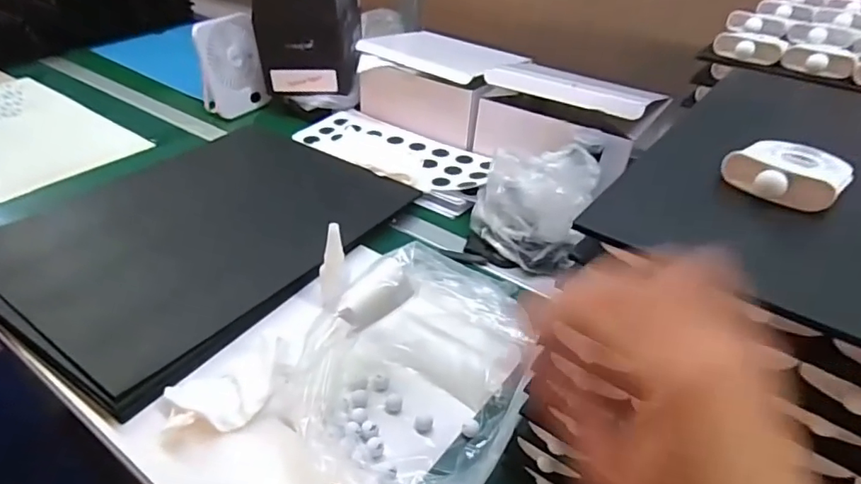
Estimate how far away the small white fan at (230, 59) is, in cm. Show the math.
Edge pixels: (217, 18), (240, 117)
Physical span ≈ 19.0 cm
Span in pixels = √((240 - 217)² + (117 - 18)²) = 102 px
Focal length ≈ 530 px
Distance from the camera = focal length · physical span / span in pixels = 530 · 19.0 / 102 = 98.7 cm
